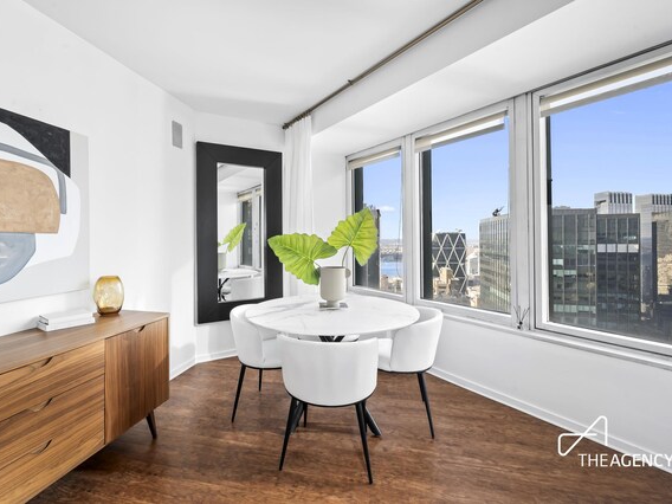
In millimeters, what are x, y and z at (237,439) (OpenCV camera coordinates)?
(-617, 1169, 2138)

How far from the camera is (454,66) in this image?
221 cm

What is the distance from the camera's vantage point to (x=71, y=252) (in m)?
2.15

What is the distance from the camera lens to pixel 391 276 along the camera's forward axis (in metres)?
3.97

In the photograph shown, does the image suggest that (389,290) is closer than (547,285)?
No

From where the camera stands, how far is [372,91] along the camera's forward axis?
282 centimetres

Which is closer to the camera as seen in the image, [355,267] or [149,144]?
[149,144]

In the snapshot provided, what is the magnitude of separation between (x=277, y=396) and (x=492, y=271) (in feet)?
6.77

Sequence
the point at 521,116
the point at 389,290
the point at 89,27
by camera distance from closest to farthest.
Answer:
the point at 89,27 < the point at 521,116 < the point at 389,290

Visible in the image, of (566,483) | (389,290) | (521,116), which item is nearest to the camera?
(566,483)

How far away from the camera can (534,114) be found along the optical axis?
2.54 meters

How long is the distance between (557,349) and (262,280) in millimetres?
2821

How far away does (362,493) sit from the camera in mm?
1676

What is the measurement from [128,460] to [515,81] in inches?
134

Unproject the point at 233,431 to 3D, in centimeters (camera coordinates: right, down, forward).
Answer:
(-67, 117, 223)

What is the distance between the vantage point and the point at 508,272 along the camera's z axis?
278 centimetres

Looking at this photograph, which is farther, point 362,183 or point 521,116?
point 362,183

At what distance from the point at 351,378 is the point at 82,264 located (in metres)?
1.89

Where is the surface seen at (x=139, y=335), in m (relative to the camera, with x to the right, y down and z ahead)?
(-1.16, 0.49, 2.02)

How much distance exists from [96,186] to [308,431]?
2.21 m

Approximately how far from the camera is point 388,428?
2264 mm

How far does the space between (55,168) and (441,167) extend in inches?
120

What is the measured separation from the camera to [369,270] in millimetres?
4333
